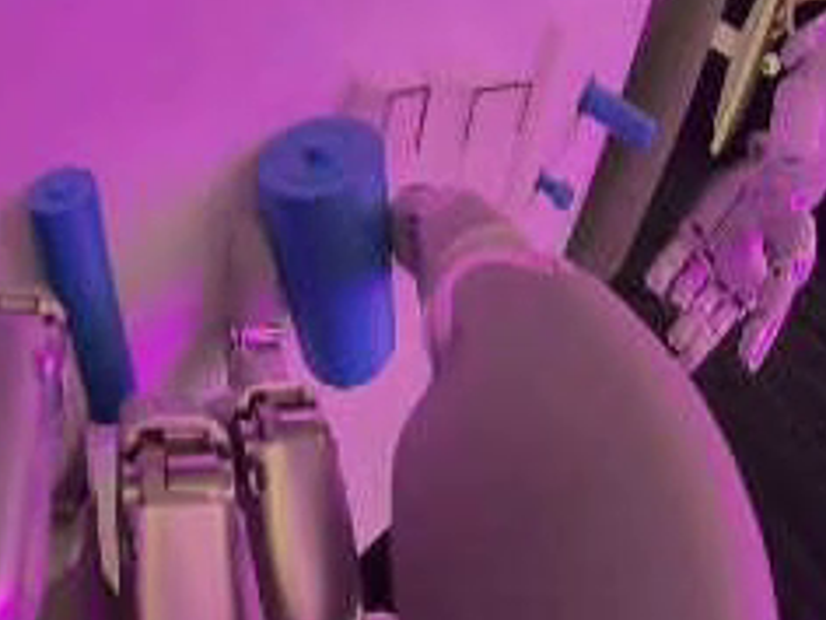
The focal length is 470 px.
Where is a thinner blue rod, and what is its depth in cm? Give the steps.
Location: (75, 292)
Edges: (56, 169), (108, 423)
Size in the image = √((108 - 56)² + (423 - 169)²) = 259 px
Real size ≈ 4.7 cm
Distance = focal length · real size / size in the image = 470 · 4.7 / 259 = 8.5 cm
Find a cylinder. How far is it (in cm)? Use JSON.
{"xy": [327, 246], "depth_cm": 11.2}
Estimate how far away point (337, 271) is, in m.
0.117
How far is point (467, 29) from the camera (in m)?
0.148
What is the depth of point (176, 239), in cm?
11.0
